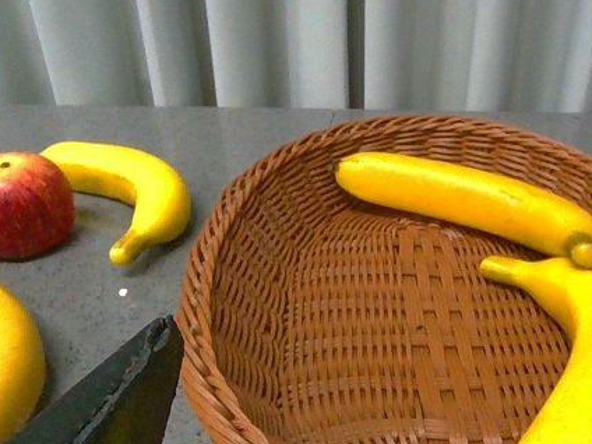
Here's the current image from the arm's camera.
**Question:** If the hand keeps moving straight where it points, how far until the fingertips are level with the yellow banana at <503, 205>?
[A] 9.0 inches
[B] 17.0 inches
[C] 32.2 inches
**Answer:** [A] 9.0 inches

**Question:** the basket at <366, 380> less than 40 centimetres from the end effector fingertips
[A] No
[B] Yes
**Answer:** [B] Yes

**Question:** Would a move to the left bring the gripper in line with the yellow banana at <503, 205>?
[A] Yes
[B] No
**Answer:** [B] No

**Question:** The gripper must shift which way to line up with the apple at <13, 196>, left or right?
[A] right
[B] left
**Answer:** [B] left

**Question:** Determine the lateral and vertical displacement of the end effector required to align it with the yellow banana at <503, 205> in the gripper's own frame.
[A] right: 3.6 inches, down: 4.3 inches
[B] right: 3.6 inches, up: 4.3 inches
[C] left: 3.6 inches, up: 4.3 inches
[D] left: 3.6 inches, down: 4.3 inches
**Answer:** [A] right: 3.6 inches, down: 4.3 inches

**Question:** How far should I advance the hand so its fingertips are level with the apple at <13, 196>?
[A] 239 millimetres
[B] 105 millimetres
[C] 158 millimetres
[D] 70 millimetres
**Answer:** [A] 239 millimetres

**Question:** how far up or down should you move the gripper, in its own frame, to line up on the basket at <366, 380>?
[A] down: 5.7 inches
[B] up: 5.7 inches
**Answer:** [A] down: 5.7 inches

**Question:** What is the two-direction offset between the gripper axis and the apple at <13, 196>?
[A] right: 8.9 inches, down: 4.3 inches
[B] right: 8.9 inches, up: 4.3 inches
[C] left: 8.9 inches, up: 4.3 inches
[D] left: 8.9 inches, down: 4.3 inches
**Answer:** [D] left: 8.9 inches, down: 4.3 inches

